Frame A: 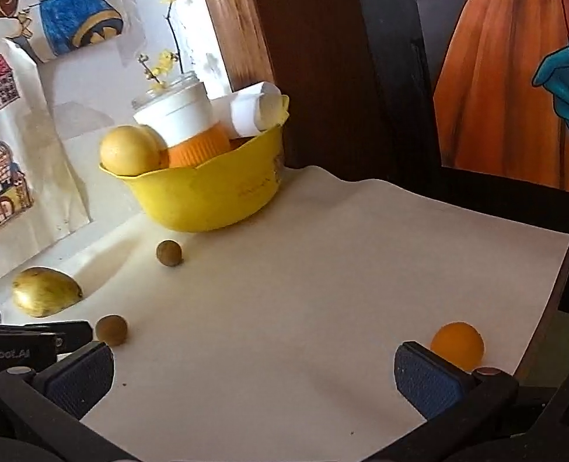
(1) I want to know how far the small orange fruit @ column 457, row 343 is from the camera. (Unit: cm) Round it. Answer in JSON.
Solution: {"result_cm": 25}
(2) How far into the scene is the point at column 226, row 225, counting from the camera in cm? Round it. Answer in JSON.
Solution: {"result_cm": 46}
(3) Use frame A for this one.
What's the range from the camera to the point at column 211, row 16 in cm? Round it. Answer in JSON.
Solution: {"result_cm": 51}
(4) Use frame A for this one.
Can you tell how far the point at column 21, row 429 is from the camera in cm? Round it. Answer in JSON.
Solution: {"result_cm": 6}
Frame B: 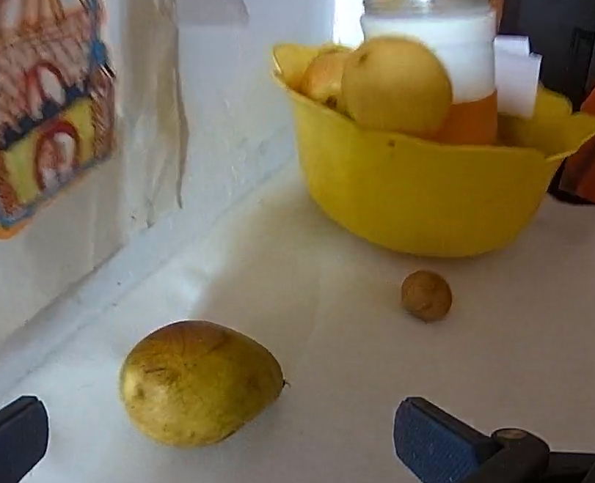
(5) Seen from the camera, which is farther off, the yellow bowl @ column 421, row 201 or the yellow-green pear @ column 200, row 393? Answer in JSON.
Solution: {"result": "yellow bowl"}
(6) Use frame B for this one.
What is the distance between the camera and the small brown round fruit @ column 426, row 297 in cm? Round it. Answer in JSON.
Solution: {"result_cm": 29}
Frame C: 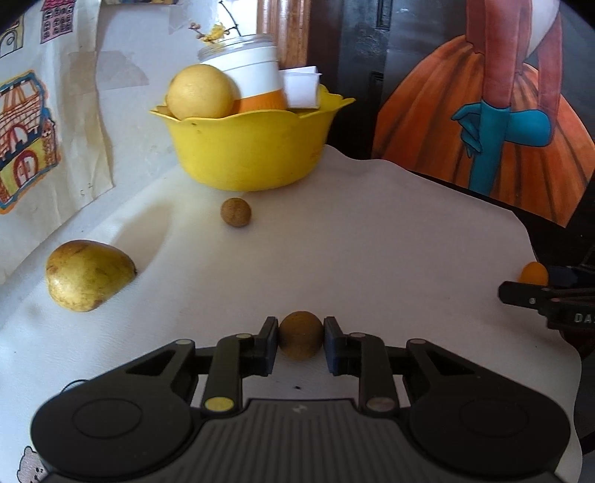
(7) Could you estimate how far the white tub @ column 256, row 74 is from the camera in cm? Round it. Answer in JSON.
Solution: {"result_cm": 22}
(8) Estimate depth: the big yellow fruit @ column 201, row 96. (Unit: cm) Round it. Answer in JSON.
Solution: {"result_cm": 18}
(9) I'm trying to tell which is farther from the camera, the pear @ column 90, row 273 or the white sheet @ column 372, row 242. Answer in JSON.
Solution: {"result": "white sheet"}
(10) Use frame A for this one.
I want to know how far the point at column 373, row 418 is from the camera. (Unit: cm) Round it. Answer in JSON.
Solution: {"result_cm": 24}
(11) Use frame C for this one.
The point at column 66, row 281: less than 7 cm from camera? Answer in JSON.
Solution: {"result": false}
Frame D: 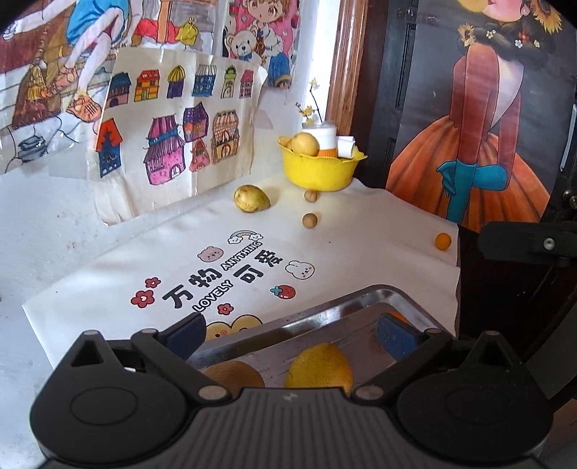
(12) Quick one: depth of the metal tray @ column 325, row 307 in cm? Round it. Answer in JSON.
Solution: {"result_cm": 30}
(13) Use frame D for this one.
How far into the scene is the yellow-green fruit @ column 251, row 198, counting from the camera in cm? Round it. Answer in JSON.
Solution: {"result_cm": 48}
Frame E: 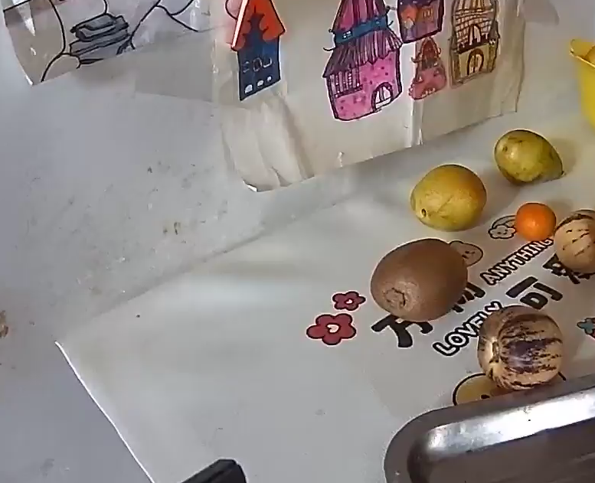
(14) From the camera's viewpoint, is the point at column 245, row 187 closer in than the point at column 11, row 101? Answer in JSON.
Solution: {"result": false}
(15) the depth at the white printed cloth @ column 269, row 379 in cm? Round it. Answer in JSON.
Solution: {"result_cm": 34}
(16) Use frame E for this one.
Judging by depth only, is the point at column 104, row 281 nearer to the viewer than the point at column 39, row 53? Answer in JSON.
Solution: {"result": false}
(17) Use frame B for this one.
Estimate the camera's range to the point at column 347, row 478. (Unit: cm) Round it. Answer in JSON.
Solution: {"result_cm": 21}
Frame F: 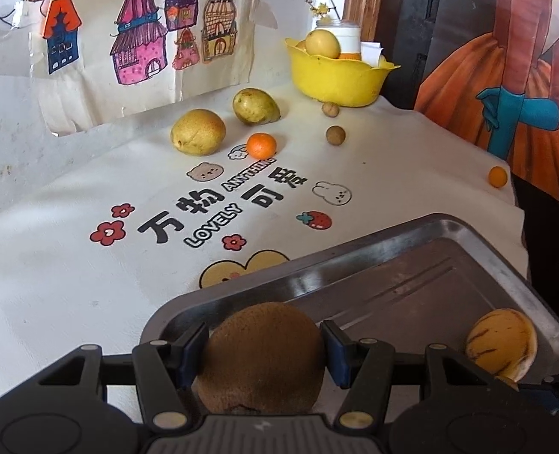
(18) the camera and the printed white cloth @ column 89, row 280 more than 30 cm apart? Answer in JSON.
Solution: {"result": false}
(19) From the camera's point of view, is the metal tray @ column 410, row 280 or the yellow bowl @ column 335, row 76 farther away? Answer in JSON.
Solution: {"result": "yellow bowl"}
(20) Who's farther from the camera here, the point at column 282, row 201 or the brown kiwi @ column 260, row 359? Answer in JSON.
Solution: {"result": "point at column 282, row 201"}
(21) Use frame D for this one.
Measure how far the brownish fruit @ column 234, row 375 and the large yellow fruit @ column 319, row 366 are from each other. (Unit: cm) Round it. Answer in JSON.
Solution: {"result_cm": 7}
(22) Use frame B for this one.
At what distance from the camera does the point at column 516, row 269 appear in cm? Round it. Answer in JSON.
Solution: {"result_cm": 35}
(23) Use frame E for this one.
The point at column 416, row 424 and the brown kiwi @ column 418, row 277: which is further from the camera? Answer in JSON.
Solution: {"result": "brown kiwi @ column 418, row 277"}
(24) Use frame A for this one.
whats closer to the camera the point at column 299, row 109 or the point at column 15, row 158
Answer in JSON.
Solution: {"result": "point at column 15, row 158"}
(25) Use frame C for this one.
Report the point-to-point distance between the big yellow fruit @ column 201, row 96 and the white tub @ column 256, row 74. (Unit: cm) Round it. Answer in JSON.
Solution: {"result_cm": 7}
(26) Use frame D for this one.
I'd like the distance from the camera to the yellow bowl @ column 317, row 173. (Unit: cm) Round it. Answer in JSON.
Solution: {"result_cm": 57}
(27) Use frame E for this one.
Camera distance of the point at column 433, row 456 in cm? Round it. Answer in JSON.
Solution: {"result_cm": 26}
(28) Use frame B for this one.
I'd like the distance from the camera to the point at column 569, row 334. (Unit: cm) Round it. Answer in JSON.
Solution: {"result_cm": 30}
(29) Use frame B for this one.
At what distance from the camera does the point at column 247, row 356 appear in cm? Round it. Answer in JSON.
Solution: {"result_cm": 21}
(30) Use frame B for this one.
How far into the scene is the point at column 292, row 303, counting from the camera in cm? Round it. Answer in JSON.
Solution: {"result_cm": 30}
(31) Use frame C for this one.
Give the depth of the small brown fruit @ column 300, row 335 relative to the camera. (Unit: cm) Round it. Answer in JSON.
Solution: {"result_cm": 13}
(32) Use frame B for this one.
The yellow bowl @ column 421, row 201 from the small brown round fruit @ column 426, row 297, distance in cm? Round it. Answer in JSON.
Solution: {"result_cm": 5}
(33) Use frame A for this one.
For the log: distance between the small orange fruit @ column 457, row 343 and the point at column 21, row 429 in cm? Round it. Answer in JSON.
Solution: {"result_cm": 24}
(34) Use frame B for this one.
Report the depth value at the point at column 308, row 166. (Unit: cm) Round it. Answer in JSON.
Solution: {"result_cm": 34}
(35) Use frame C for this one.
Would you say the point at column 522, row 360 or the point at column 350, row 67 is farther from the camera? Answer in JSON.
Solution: {"result": "point at column 350, row 67"}
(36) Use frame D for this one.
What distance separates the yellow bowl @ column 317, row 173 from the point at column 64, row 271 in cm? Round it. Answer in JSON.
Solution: {"result_cm": 52}
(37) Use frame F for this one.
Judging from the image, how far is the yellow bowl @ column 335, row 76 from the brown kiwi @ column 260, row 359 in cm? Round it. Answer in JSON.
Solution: {"result_cm": 49}
